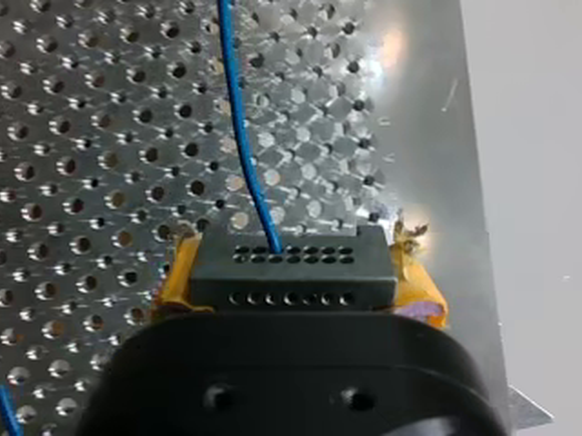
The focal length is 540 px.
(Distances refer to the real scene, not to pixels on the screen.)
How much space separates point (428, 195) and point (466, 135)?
0.129ft

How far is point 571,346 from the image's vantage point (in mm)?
329

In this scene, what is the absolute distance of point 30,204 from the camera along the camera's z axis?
275 mm

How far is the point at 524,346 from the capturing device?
0.326 m

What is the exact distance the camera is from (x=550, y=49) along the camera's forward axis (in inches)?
12.15

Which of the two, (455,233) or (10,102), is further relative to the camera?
(455,233)

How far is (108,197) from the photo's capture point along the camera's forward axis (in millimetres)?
280

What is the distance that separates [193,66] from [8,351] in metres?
0.173

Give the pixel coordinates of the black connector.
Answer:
(286, 267)

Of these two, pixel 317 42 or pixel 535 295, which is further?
pixel 535 295

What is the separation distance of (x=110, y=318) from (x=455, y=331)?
18.5 centimetres

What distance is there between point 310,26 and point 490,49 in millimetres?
103

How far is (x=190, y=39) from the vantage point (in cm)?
28.3

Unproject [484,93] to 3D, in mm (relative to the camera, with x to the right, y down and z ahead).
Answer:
(109, -70, 308)

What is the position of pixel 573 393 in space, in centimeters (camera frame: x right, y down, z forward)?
(17.2, 10.7, 33.1)

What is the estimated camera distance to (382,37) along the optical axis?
0.966 feet

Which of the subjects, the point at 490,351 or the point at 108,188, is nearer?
the point at 108,188

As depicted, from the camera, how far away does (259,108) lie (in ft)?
0.946
